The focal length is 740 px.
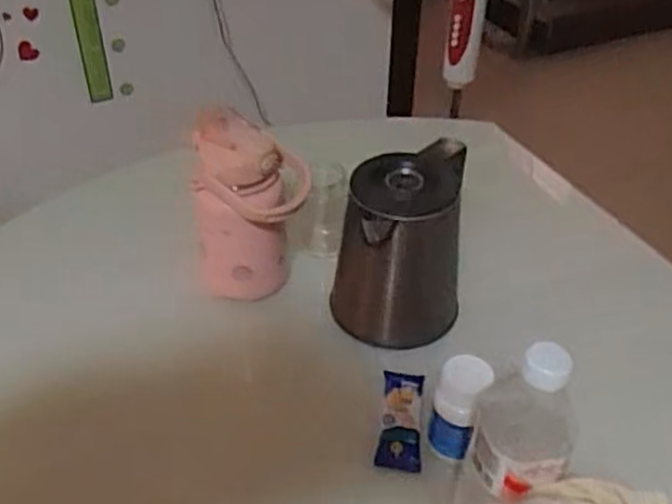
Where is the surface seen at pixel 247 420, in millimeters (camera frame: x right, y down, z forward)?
(-113, 214, 931)

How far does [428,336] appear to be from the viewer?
0.833 meters

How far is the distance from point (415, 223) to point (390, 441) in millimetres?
216

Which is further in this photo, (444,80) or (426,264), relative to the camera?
(444,80)

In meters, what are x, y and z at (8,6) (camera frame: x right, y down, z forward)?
(-0.647, -0.484, 1.437)

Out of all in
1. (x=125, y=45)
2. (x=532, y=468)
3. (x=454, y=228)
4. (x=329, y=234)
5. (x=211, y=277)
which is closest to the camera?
(x=532, y=468)

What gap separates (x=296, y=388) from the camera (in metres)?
0.929

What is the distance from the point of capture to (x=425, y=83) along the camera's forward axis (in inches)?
67.79

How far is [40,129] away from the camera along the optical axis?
158.7 centimetres

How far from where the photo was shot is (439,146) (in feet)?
2.799

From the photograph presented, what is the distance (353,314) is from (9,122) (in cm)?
107.2

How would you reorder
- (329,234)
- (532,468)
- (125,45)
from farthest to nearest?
(125,45) > (329,234) > (532,468)

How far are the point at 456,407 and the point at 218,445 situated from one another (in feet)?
1.292

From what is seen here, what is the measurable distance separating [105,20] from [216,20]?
245 mm

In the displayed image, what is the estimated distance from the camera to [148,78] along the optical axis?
1.704 m

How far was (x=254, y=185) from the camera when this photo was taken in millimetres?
804

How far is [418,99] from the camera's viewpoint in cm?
176.4

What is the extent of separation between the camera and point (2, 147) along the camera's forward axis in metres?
1.568

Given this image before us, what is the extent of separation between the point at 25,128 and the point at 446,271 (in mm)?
1151

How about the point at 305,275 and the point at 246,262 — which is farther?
the point at 305,275

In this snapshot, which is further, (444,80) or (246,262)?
(444,80)

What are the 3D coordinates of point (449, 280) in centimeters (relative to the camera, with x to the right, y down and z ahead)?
(11.9, 3.1, 80.2)

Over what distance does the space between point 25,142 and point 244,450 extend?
0.993m
